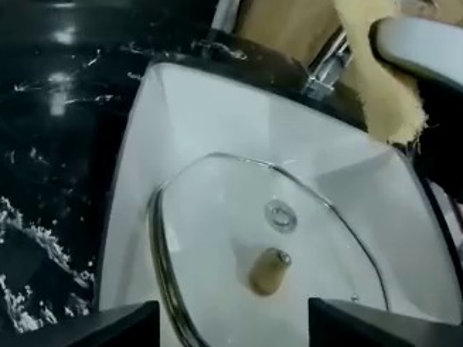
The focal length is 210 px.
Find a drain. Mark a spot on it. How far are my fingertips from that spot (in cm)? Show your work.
Where the fingertips would meet: at (248, 298), depth ≈ 11.0 cm
Drain: at (279, 214), depth ≈ 33.5 cm
Forward = object depth - fingertip depth = 33.5 - 11.0 = 22.5 cm
Right of the fingertips ≈ 6.4 cm
Down from the fingertips ≈ -3.1 cm
Straight-line distance = √(forward² + right² + down²) = √(22.5² + 6.4² + (-3.1)²) = 23.6 cm
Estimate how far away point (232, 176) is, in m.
0.315
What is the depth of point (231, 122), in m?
0.266
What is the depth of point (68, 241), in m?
0.078
